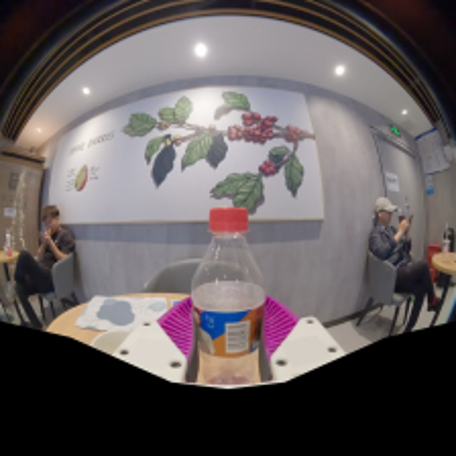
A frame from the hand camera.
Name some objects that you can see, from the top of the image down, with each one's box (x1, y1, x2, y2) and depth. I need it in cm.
1. coffee plant wall picture: [59, 88, 324, 222]; 126.4 cm
2. gray chair: [142, 259, 202, 295]; 107.5 cm

